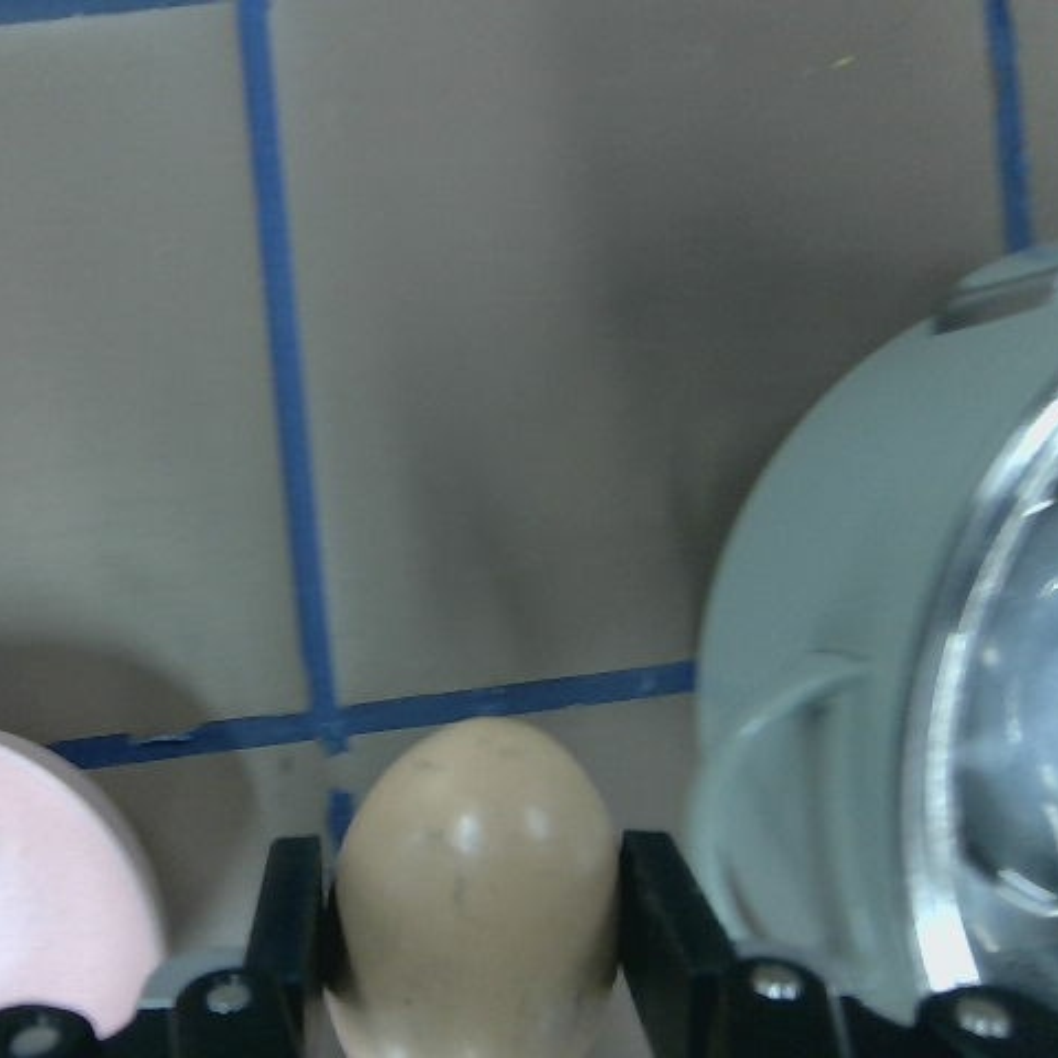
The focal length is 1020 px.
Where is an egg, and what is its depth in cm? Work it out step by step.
Location: (479, 858)
Opposite edges: (336, 888), (616, 888)
Size in pixels = 616 - 336 = 280 px
True size ~ 4.0 cm
Distance from the camera = focal length * true size / size in pixels = 1020 * 4.0 / 280 = 14.6 cm
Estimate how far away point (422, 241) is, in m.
0.341
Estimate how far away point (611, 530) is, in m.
0.343
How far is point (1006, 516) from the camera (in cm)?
19.9
